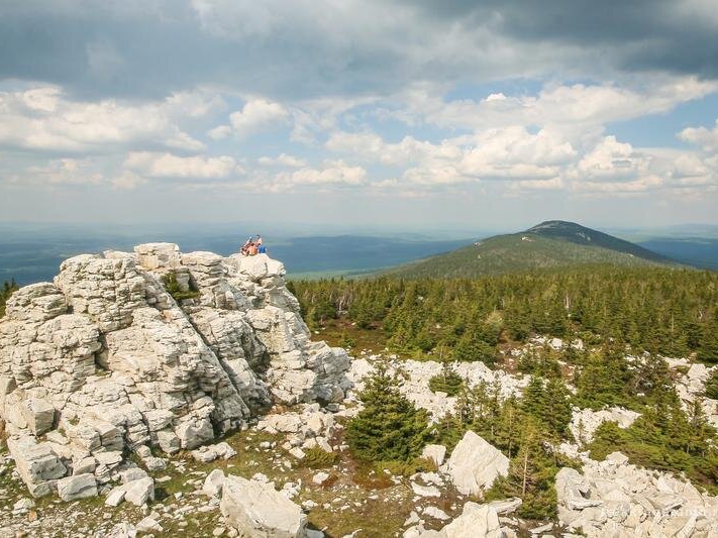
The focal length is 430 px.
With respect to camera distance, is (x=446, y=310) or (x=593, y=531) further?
(x=446, y=310)

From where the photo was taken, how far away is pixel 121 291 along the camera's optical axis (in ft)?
94.0

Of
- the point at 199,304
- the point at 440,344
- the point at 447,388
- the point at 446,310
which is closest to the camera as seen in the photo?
the point at 199,304

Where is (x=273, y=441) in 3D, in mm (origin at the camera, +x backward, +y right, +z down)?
(-27893, -5681, 11402)

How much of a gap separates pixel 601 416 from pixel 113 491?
43655 millimetres

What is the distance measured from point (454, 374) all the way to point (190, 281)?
2896 centimetres

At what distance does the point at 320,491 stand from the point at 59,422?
15.6m

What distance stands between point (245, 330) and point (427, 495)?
62.0ft

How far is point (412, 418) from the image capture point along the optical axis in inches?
1159

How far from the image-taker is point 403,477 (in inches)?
1008

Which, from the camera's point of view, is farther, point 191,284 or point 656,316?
point 656,316

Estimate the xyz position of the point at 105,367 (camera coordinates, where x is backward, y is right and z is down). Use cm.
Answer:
(-2736, -1666, 652)

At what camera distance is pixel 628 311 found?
239 feet

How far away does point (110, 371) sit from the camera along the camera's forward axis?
27.2 m

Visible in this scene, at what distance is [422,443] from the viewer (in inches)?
1144

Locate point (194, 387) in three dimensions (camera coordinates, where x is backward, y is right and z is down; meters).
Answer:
(-27.93, -10.96, 7.88)

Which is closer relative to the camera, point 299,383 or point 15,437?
point 15,437

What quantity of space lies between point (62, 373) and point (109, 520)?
11.1 m

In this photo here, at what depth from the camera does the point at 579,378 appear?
5084 cm

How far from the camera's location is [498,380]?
4916 cm

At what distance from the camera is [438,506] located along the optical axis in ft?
72.6

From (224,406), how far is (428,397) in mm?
22556

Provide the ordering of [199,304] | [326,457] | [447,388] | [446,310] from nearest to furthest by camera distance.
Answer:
[326,457], [199,304], [447,388], [446,310]
